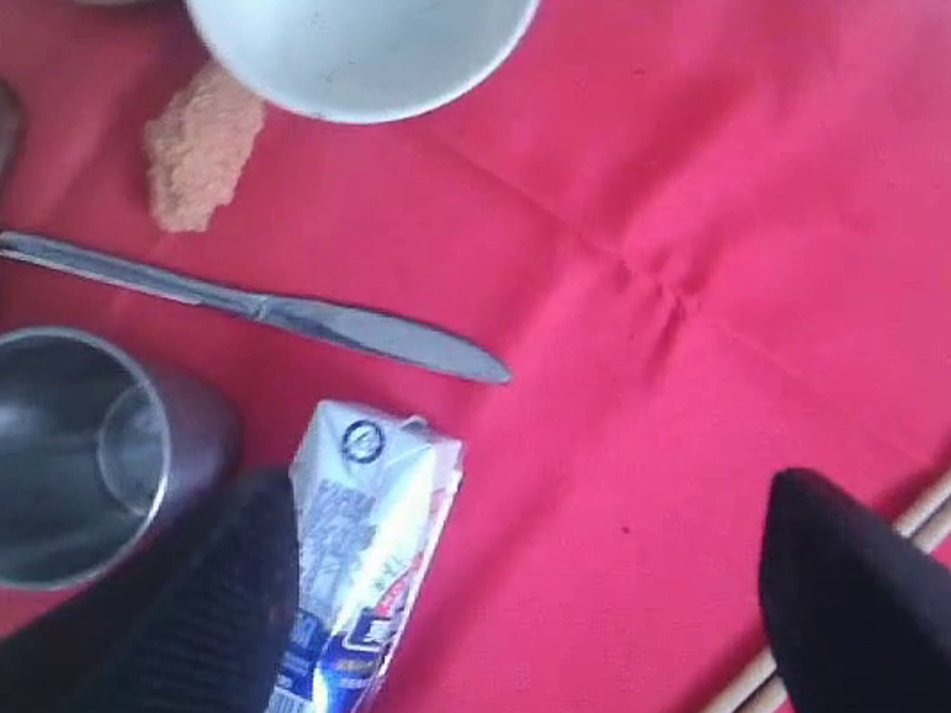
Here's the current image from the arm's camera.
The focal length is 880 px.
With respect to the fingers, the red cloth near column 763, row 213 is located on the right.
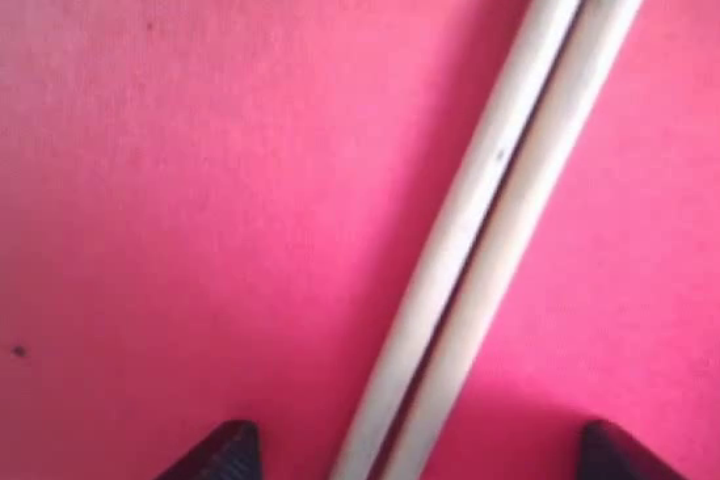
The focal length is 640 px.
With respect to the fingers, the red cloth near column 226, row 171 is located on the left.
